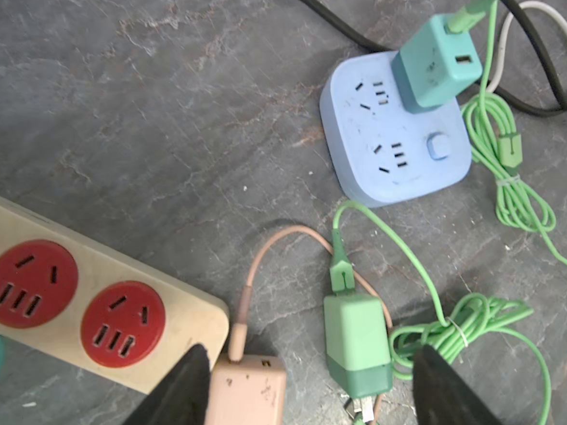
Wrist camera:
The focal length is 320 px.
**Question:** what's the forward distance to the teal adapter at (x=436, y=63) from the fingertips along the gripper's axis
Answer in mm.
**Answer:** 130mm

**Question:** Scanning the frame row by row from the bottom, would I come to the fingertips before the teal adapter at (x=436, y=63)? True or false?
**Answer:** true

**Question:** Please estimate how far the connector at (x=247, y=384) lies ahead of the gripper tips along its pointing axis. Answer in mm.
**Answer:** 41mm

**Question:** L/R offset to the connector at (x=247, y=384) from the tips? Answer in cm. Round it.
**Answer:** left 3cm

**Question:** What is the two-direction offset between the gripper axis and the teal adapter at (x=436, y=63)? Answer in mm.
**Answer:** right 71mm; up 56mm

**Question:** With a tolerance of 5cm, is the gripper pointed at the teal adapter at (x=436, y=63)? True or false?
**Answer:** false

